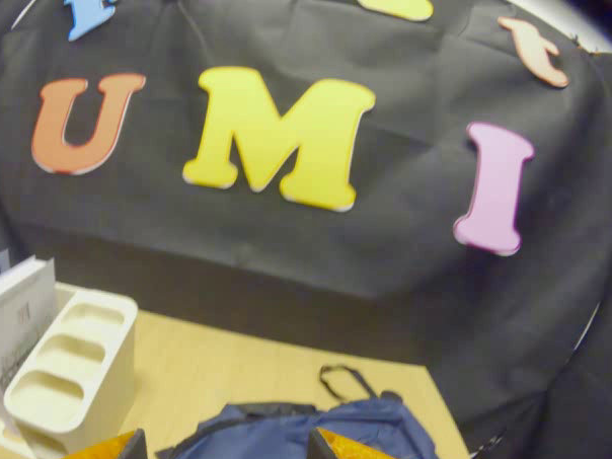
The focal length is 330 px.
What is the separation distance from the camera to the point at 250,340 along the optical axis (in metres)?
0.71

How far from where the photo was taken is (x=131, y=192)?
60.9 centimetres

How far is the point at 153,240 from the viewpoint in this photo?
2.070 ft

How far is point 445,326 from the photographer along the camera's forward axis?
2.244 feet

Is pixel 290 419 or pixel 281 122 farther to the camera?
pixel 281 122

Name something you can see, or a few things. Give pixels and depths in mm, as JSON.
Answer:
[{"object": "bookshelf", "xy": [70, 375], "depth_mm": 250}]

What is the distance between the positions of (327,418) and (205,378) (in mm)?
251

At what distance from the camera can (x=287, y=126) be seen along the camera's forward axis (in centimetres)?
61.1

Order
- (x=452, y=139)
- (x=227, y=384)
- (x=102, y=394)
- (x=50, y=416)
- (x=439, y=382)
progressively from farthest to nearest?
1. (x=439, y=382)
2. (x=452, y=139)
3. (x=227, y=384)
4. (x=102, y=394)
5. (x=50, y=416)

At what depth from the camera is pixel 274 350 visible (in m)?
0.69

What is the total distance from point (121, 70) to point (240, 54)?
252 mm

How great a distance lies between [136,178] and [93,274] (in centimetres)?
28.4

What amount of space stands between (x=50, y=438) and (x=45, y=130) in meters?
0.74

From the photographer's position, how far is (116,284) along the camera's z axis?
651 mm

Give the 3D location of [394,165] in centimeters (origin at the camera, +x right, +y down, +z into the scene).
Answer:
(17.8, -14.7, 62.2)

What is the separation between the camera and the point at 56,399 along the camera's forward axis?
0.22 metres

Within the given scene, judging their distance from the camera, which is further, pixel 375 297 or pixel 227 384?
pixel 375 297

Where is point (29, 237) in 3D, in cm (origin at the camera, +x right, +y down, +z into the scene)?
(-68.6, -1.7, 61.1)
